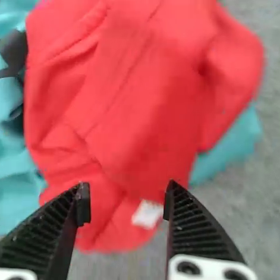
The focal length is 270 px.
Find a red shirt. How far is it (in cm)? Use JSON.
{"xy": [128, 88], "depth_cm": 12.4}
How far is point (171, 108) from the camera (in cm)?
12.3
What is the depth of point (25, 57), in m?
0.139
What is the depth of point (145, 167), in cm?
13.7
